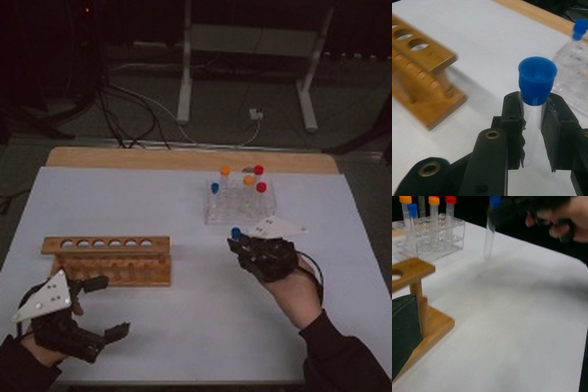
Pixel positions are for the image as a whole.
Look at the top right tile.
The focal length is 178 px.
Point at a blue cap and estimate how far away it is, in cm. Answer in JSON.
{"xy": [537, 77], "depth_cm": 6.9}
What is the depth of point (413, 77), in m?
0.26
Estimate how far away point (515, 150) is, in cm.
7.8
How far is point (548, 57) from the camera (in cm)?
33.8
